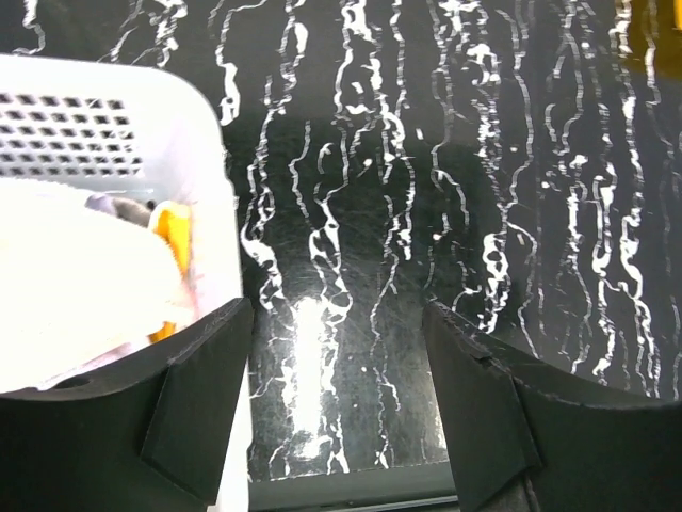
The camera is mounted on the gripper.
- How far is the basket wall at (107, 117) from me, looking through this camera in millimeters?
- 238 millimetres
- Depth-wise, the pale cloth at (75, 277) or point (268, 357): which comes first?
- the pale cloth at (75, 277)
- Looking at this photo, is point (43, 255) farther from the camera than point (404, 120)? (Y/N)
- N
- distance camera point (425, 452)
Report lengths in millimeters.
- 352 millimetres
